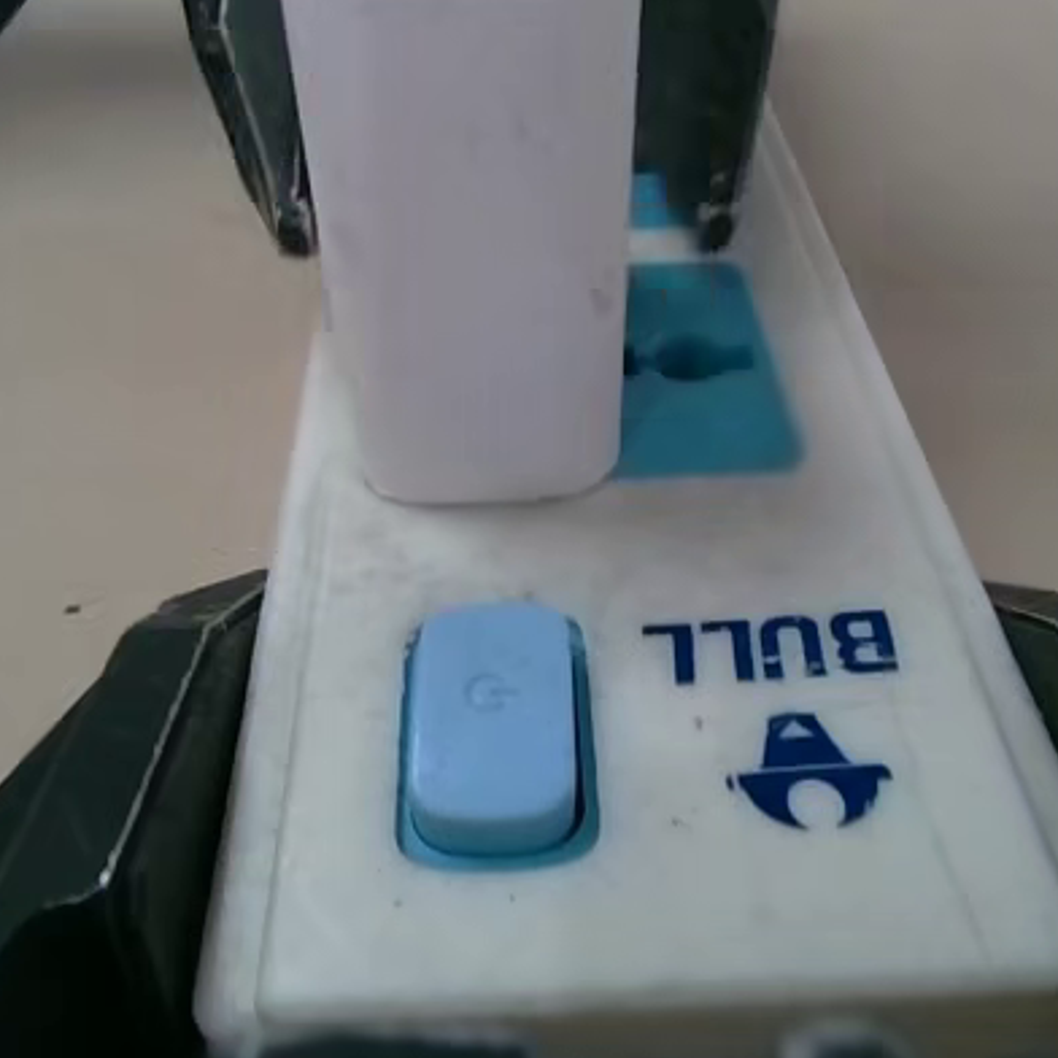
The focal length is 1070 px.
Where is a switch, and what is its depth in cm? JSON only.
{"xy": [492, 724], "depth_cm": 7.1}
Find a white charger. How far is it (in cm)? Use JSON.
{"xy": [462, 182], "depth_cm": 7.1}
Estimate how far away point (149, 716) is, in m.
0.071
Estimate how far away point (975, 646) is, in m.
0.077
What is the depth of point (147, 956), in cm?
6.2
